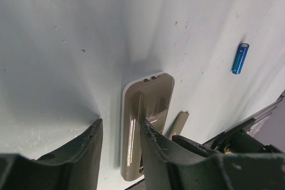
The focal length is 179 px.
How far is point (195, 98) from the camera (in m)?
0.23
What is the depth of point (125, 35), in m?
0.12
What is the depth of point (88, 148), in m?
0.09
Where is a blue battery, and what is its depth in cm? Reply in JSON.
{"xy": [240, 58], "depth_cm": 22.6}
